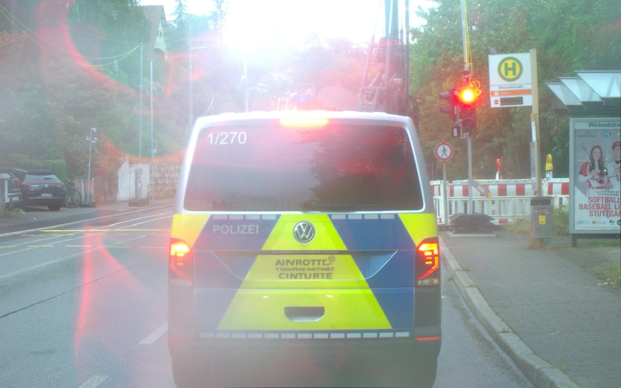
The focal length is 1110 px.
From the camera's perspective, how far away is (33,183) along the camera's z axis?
119ft

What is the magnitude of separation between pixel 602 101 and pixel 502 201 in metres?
8.41

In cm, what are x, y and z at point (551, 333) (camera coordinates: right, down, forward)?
(220, 129, 1005)

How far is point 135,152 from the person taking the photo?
46572 millimetres

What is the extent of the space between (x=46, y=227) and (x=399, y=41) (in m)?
32.6

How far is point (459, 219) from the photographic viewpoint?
22.6 m

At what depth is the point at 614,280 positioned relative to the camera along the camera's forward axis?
14029 millimetres

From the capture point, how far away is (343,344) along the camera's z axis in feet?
22.9

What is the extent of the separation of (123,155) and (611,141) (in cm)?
2858

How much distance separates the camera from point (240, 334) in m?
7.02

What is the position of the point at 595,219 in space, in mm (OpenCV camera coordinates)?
(4934, 495, 19009)

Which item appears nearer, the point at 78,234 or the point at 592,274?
the point at 592,274

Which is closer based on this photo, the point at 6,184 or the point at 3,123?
the point at 3,123

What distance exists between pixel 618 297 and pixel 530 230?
10.6 m

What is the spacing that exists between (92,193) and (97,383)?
33.2 m

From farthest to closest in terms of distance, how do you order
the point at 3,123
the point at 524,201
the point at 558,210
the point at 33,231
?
the point at 3,123 > the point at 33,231 > the point at 524,201 > the point at 558,210

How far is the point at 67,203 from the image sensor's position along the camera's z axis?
122 feet

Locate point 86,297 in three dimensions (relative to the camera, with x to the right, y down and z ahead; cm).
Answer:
(-270, 130, 1351)

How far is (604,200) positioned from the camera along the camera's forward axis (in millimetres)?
18969

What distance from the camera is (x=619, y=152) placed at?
18935 mm

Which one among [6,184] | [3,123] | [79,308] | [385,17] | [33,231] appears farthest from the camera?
[385,17]

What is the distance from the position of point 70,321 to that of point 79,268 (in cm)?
571
